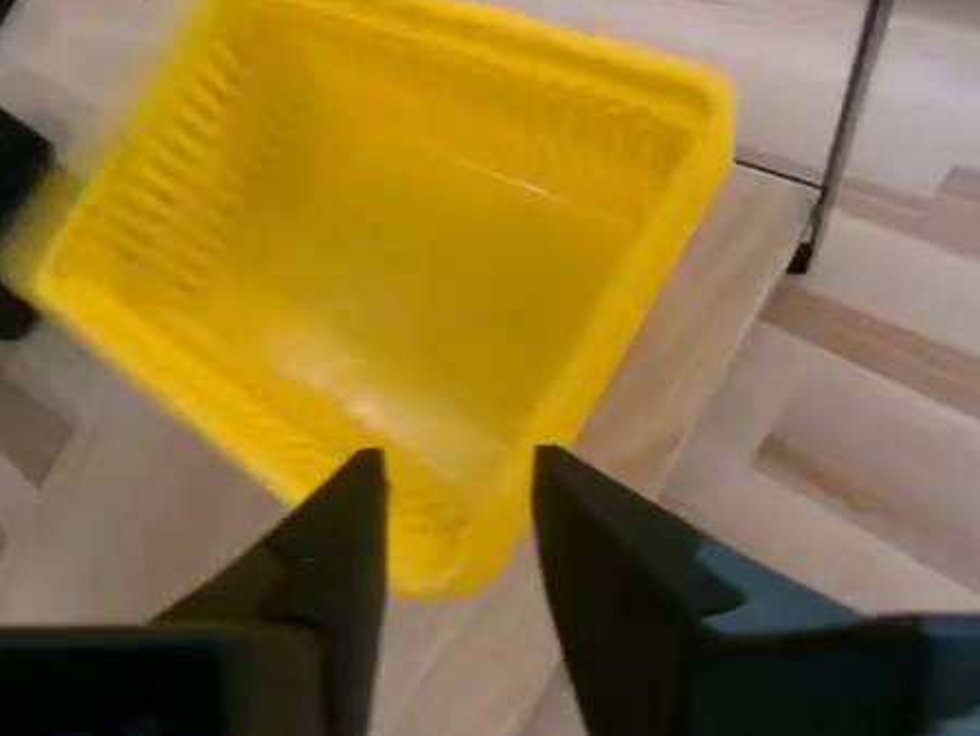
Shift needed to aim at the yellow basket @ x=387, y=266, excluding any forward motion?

0.014 meters to the left and 0.003 meters up in the gripper frame.

